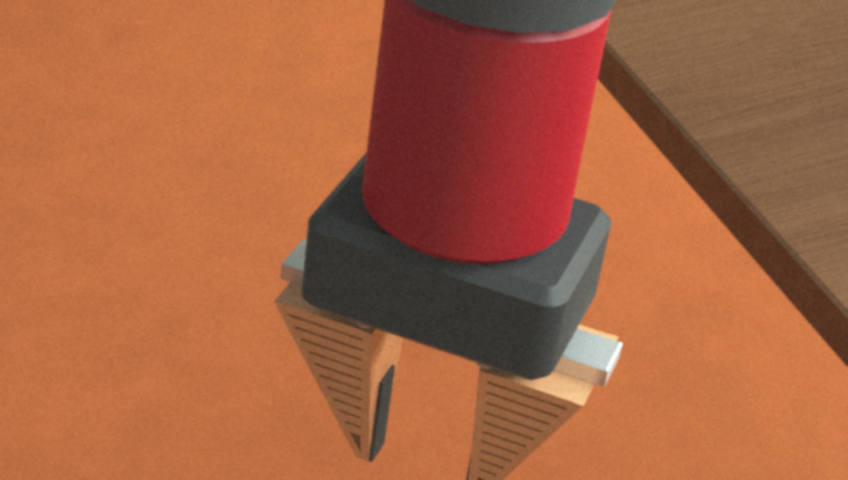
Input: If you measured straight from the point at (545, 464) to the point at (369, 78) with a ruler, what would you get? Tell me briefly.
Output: Best guess: 0.69 m.
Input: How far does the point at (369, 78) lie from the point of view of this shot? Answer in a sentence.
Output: It's roughly 2.20 m from the lens.
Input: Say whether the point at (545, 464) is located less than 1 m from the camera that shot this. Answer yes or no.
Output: No.
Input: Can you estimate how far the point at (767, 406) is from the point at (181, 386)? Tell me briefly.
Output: Roughly 0.60 m.
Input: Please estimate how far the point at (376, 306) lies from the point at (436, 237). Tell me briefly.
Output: approx 0.03 m
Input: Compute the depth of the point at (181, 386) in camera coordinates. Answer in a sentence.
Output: It's 1.77 m away.
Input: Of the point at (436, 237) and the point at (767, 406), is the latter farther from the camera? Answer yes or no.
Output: Yes.
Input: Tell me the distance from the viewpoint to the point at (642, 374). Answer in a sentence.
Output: That's 1.80 m.
